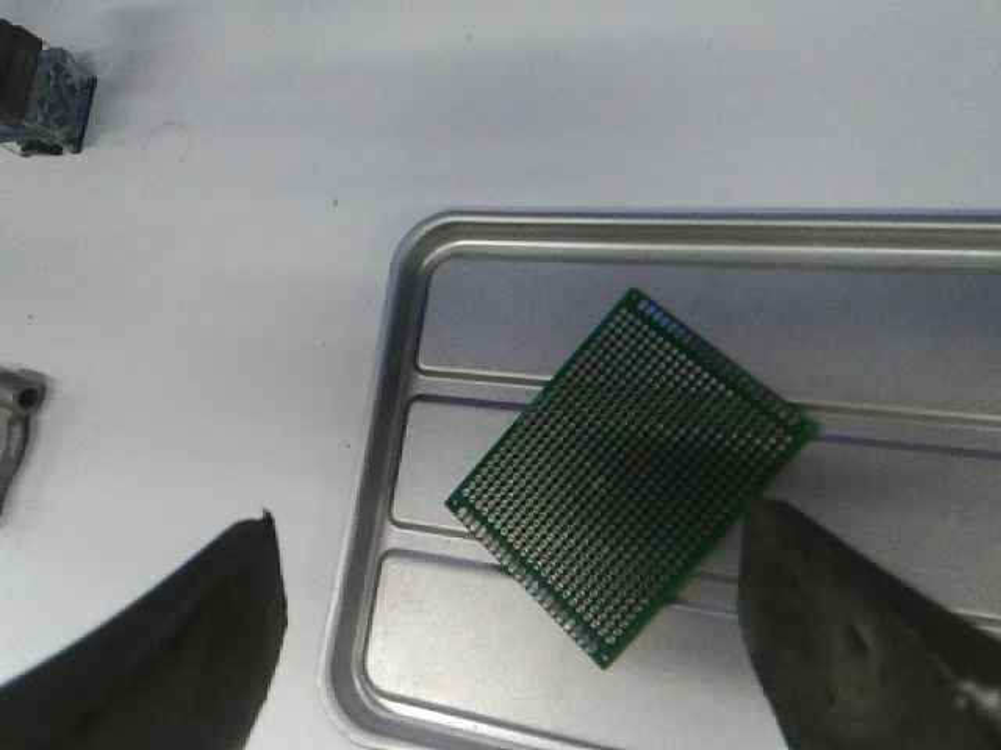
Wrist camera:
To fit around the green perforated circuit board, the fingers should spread eight centimetres.
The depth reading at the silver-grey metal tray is twenty-two centimetres.
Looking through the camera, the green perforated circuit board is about twenty centimetres away.
